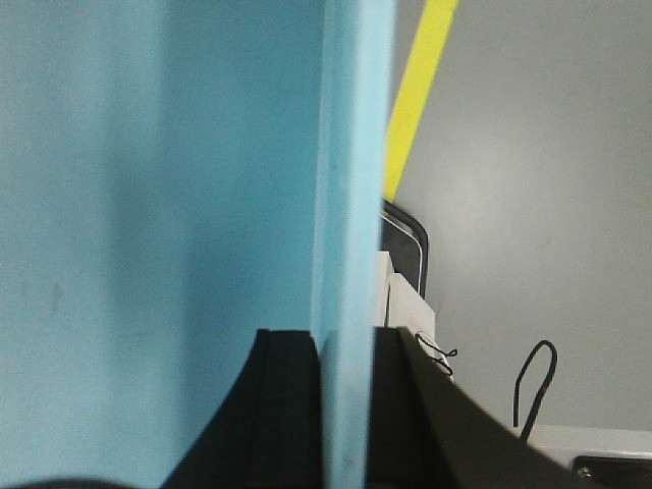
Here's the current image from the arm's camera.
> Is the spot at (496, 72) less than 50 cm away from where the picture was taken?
No.
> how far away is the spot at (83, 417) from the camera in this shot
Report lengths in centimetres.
20.3 cm.
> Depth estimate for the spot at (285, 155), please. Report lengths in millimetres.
207 mm.
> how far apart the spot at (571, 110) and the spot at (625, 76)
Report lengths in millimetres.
198 mm.
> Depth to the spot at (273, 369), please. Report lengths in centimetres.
9.9 cm.
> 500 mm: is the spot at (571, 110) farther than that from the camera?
Yes.
